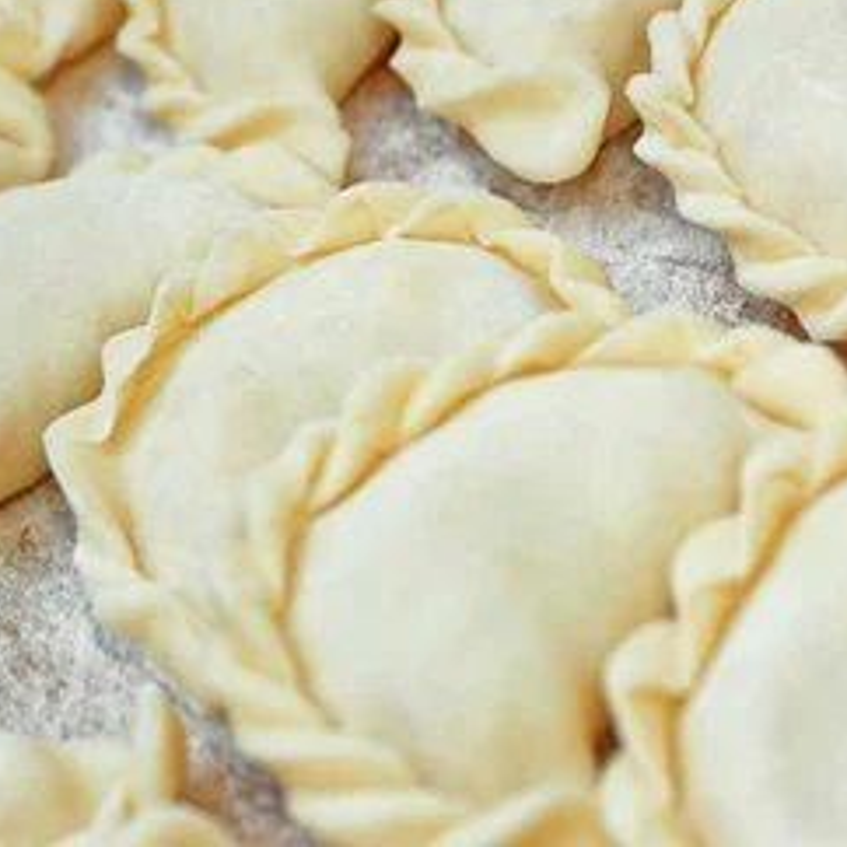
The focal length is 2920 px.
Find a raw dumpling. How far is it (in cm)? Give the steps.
Pixel: (278, 379)
Edge pixels: (82, 547), (509, 204)
Size in pixels = √((509 - 82)² + (547 - 204)²) = 548 px
Real size ≈ 7.5 cm
Depth = focal length × real size / size in pixels = 2920 × 7.5 / 548 = 40.0 cm
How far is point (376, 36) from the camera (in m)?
0.477
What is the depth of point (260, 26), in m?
0.469
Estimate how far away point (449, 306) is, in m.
0.401
